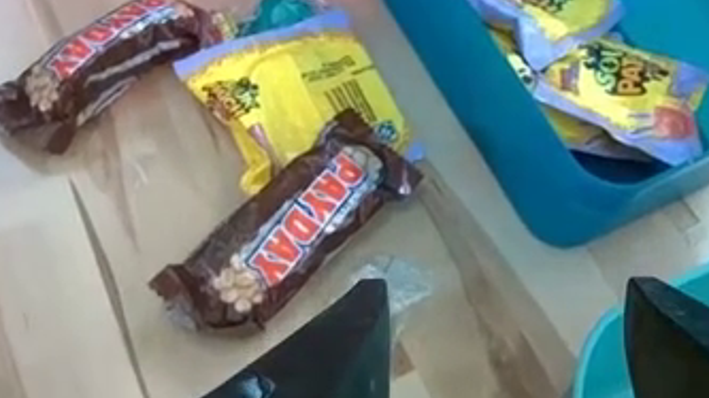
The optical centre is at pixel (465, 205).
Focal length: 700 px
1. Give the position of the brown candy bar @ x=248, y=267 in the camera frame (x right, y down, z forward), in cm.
(-7.3, 2.3, 23.9)
